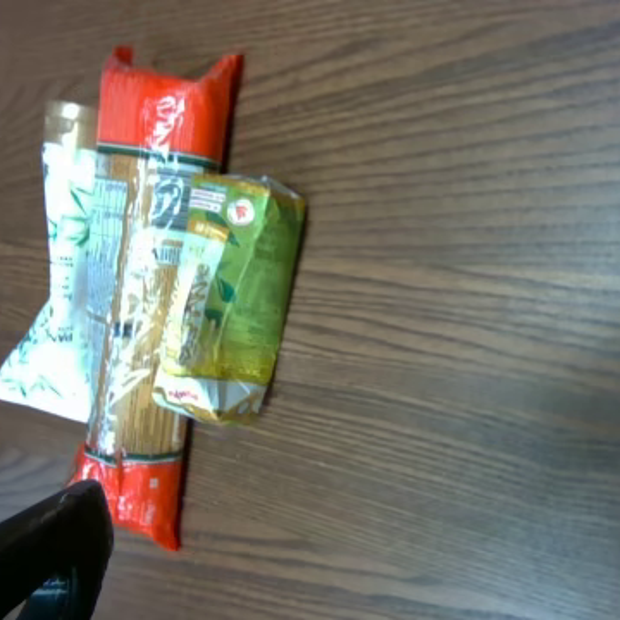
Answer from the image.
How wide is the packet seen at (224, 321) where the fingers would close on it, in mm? roughly 62 mm
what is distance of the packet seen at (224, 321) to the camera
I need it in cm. Close to 29.8 cm.
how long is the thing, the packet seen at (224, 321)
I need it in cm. 13.0 cm, roughly.
